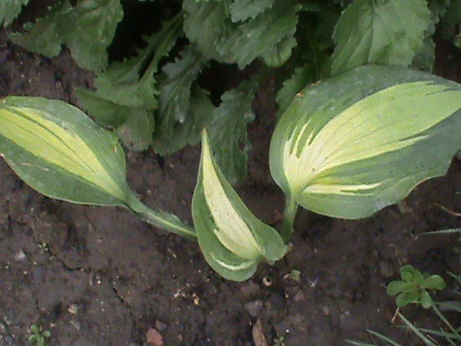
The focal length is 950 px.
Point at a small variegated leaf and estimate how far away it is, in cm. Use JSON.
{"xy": [230, 225], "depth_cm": 58.7}
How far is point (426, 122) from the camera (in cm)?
58.1
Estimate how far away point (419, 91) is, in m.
0.58
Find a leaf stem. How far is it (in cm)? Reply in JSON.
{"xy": [160, 218], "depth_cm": 61.3}
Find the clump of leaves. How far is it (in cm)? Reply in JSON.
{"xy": [415, 287], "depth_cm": 70.9}
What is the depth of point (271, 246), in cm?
58.9
